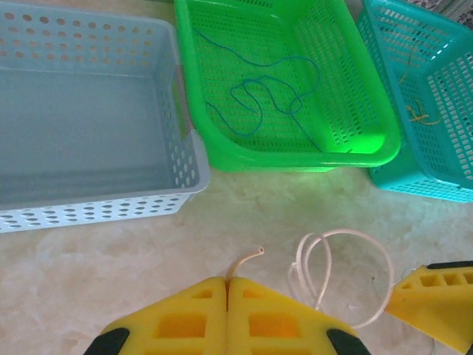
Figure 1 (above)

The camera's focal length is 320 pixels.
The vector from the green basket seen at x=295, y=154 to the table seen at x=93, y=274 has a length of 22.3 cm.
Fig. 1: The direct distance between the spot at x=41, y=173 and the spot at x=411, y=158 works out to 40.9 cm.
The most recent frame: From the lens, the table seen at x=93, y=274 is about 29.1 cm away.
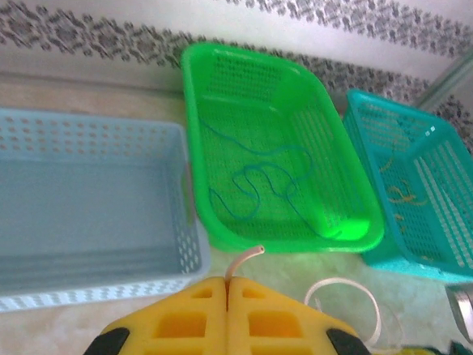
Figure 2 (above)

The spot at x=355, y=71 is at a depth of 69.3 cm.
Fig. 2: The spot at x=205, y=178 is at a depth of 37.2 cm.
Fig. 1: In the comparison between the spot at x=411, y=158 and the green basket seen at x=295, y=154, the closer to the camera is the green basket seen at x=295, y=154.
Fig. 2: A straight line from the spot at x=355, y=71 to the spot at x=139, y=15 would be 45.7 cm long.
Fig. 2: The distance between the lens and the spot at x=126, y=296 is 34.3 cm.
